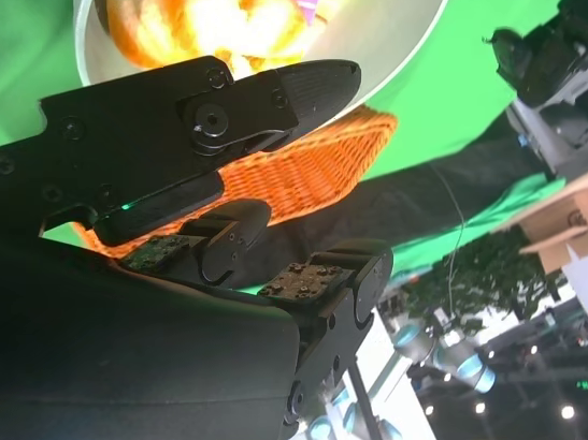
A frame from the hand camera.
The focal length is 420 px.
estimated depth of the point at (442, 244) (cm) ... 127
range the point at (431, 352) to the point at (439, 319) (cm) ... 42
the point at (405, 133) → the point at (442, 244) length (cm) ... 73
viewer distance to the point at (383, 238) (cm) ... 102
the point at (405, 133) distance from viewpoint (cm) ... 63
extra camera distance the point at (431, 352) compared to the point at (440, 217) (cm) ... 50
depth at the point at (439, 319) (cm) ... 123
